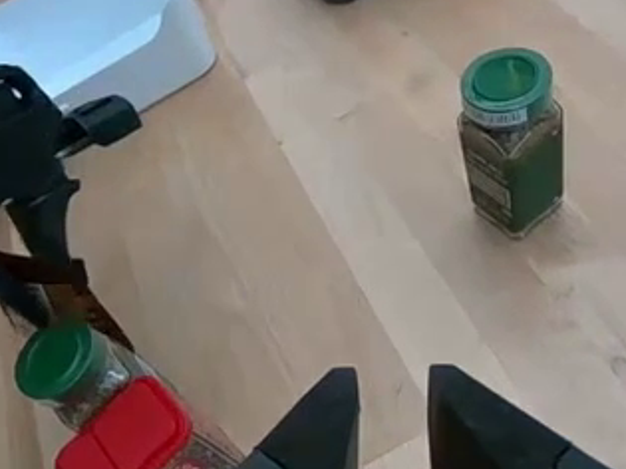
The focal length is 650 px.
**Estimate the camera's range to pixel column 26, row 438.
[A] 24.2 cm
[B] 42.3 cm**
B

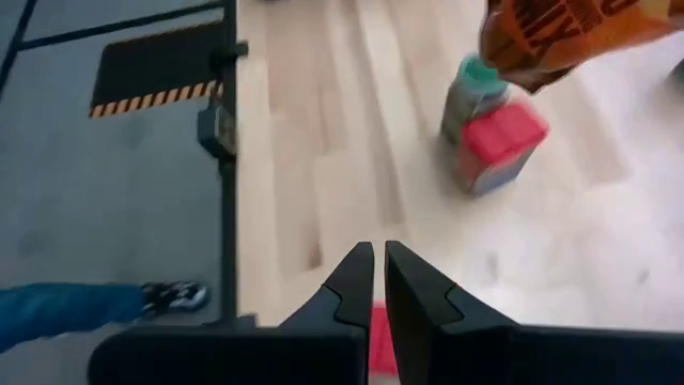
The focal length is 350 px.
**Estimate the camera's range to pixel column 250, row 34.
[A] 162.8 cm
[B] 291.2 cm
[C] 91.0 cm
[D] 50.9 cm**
D

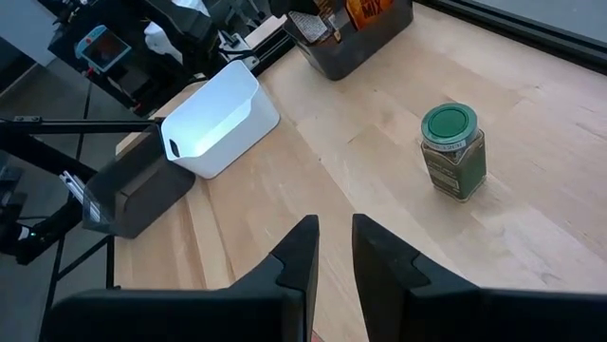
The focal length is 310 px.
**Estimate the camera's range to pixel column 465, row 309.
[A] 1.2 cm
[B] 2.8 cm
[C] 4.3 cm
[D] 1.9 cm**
C

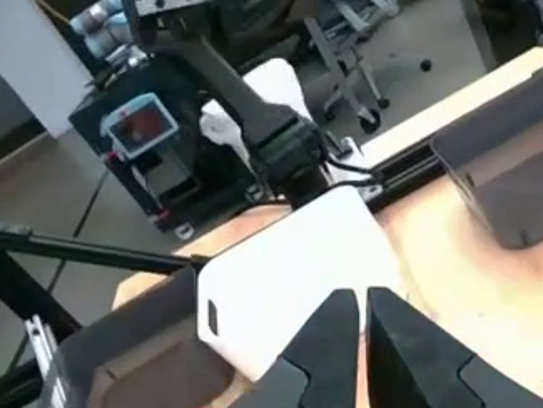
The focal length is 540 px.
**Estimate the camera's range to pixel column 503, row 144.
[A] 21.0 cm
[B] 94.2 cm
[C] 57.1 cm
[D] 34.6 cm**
C

